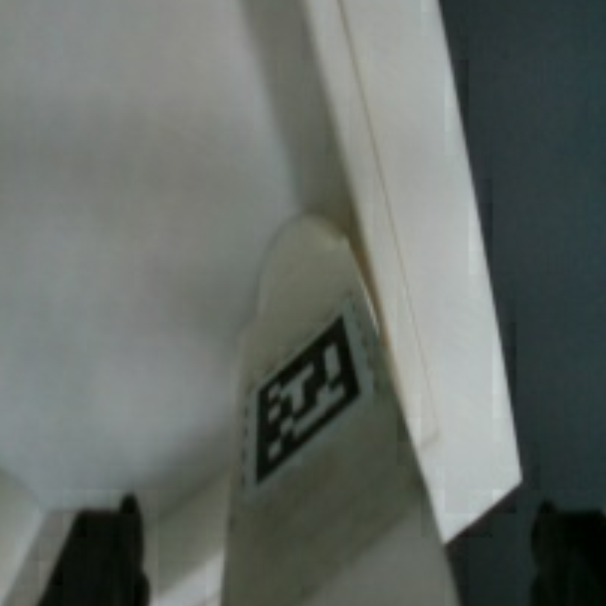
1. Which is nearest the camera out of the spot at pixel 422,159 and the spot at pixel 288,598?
The spot at pixel 288,598
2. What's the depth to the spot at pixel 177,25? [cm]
12.8cm
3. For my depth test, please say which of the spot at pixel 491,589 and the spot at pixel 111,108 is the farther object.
The spot at pixel 491,589
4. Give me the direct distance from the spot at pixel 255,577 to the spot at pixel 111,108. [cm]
9.4cm
